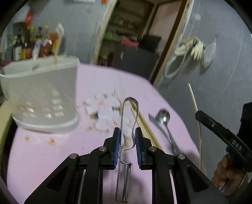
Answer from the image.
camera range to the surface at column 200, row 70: 632mm
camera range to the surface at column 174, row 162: 62mm
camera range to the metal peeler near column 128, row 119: 250mm
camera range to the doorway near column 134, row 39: 1650mm
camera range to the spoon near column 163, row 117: 258mm
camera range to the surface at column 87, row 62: 703mm
